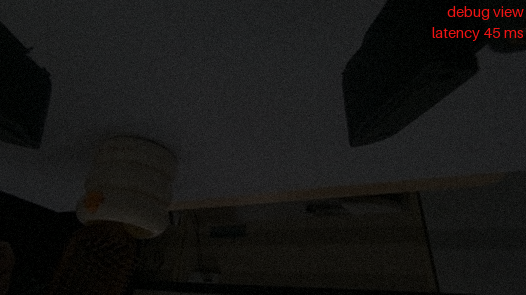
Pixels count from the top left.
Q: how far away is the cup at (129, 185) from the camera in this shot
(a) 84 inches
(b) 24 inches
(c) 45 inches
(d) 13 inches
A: d
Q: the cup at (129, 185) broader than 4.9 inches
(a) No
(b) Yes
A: a
